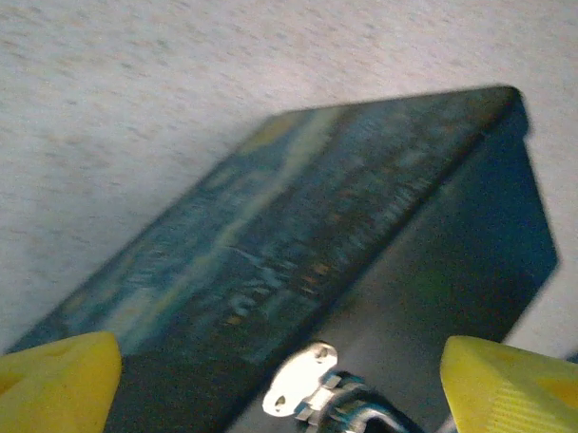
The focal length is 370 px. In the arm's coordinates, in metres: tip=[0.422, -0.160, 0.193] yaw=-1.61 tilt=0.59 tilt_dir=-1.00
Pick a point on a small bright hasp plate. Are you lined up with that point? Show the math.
Small bright hasp plate: pixel (299, 377)
Spot straight below the gripper: (197, 277)
Gap right in the image ≈ 0.012 m
Gap up in the image ≈ -0.016 m
Image right, in the arm's axes = (cos(yaw), sin(yaw)) = (cos(-1.61), sin(-1.61)) = (-0.039, -0.999)
Image up, in the arm's axes = (-sin(yaw), cos(yaw)) = (0.999, -0.039)
Move = gap right * image right + gap up * image up = 0.012 * (-0.039, -0.999) + (-0.016) * (0.999, -0.039) = (-0.016, -0.011) m
Goal = tip + move = (0.422, -0.160) + (-0.016, -0.011) = (0.406, -0.171) m
Length of the move = sqrt((-0.016)^2 + (-0.011)^2) = 0.019 m
Lined up (within 0.02 m)? 0.019 < 0.02, so yes
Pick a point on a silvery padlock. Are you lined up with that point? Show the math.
Silvery padlock: pixel (350, 421)
Spot straight below the gripper: (197, 277)
Gap right in the image ≈ 0.024 m
Gap up in the image ≈ -0.028 m
Image right, in the arm's axes = (cos(yaw), sin(yaw)) = (cos(-1.61), sin(-1.61)) = (-0.039, -0.999)
Image up, in the arm's axes = (-sin(yaw), cos(yaw)) = (0.999, -0.039)
Move = gap right * image right + gap up * image up = 0.024 * (-0.039, -0.999) + (-0.028) * (0.999, -0.039) = (-0.029, -0.023) m
Goal = tip + move = (0.422, -0.160) + (-0.029, -0.023) = (0.393, -0.183) m
Length of the move = sqrt((-0.029)^2 + (-0.023)^2) = 0.037 m
Lined up (within 0.02 m)? 0.037 >= 0.02, so no
